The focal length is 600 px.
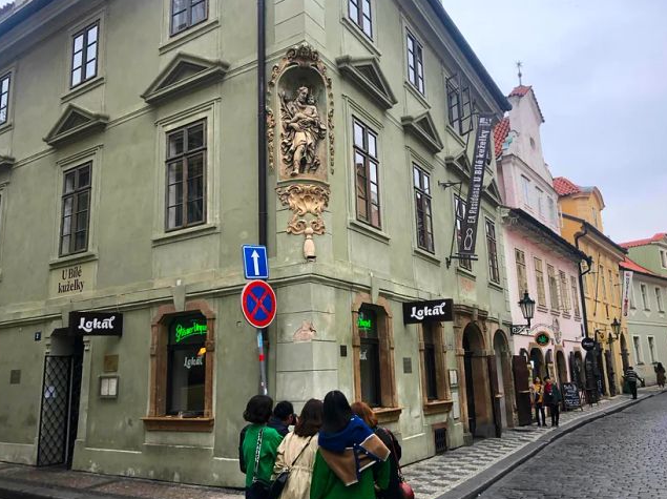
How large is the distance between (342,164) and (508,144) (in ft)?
53.9

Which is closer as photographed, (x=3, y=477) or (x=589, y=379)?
(x=3, y=477)

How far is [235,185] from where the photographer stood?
1126cm

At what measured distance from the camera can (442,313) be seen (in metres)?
12.4

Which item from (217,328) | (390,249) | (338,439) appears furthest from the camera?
(390,249)

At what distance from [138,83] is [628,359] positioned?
37.4m

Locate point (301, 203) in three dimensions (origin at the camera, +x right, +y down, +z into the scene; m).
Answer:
(-0.56, -0.82, 10.56)

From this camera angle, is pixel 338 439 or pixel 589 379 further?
pixel 589 379

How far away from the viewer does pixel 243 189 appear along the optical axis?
1114cm

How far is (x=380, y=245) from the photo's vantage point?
12774 millimetres

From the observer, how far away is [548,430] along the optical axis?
61.5 ft

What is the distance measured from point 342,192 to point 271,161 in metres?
1.57

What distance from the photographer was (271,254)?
1066 centimetres

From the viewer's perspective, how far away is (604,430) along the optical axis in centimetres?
1880

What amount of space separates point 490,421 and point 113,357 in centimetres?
1068

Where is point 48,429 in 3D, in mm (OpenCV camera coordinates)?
(-6528, 4119, 13560)

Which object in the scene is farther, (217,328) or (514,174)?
(514,174)

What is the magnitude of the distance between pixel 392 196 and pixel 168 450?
7.10 meters

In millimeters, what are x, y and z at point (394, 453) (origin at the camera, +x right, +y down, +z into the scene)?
(523, 1751, 5126)

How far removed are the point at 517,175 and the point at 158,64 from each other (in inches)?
710

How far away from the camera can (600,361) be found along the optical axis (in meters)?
33.3

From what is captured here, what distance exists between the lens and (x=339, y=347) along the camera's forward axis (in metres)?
10.7

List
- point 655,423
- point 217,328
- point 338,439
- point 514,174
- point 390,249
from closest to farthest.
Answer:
point 338,439 < point 217,328 < point 390,249 < point 655,423 < point 514,174
